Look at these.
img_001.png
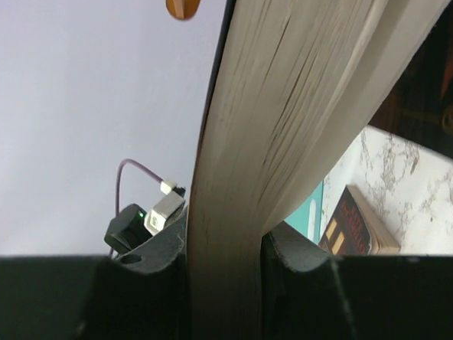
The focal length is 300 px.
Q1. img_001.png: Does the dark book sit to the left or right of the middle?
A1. right

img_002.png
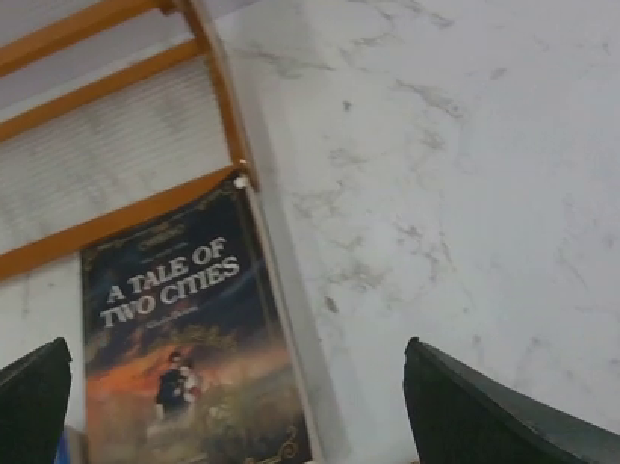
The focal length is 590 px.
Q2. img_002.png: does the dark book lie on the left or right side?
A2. left

